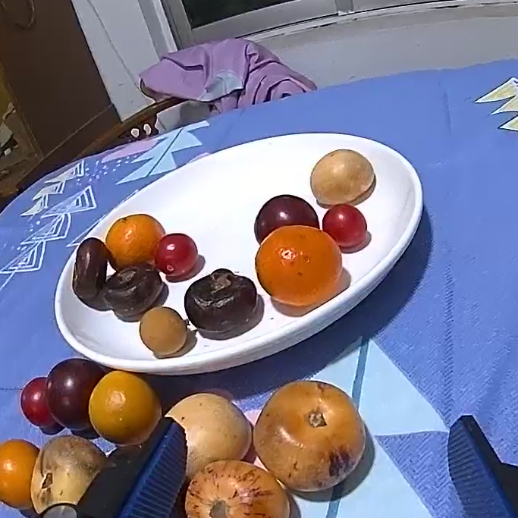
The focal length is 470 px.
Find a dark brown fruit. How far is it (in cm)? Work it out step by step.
Location: (221, 302)
Endpoints: (190, 319), (255, 284)
Size in pixels = sqrt((255 - 190)**2 + (319 - 284)**2) = 74 px
Physical size ~ 4.0 cm
Distance from the camera = focal length * physical size / size in pixels = 470 * 4.0 / 74 = 25.4 cm
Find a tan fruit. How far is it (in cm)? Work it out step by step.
Location: (309, 435)
Endpoints: (271, 396), (349, 473)
Size in pixels = sqrt((349 - 271)**2 + (473 - 396)**2) = 110 px
Physical size ~ 4.3 cm
Distance from the camera = focal length * physical size / size in pixels = 470 * 4.3 / 110 = 18.4 cm
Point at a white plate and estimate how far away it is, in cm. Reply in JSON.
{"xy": [212, 199], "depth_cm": 38.3}
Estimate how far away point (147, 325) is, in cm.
23.9
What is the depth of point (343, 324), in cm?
25.2
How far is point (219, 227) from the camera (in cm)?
35.2
